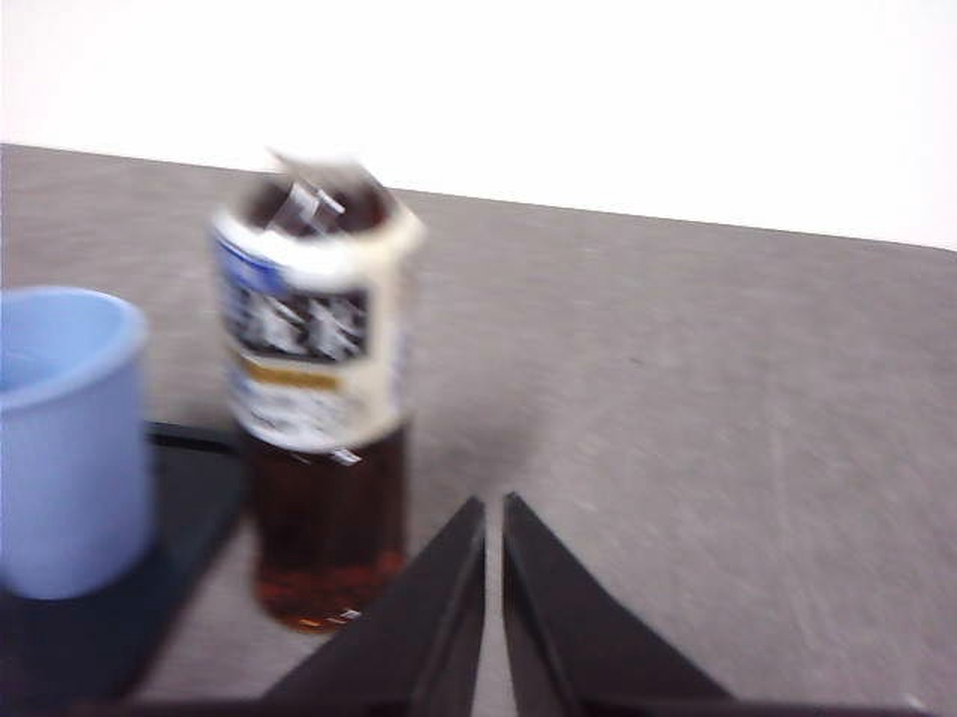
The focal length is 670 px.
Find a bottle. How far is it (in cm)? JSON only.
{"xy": [317, 253], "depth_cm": 18.7}
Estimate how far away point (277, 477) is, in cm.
23.1
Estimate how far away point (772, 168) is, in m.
0.680
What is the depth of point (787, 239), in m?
0.696
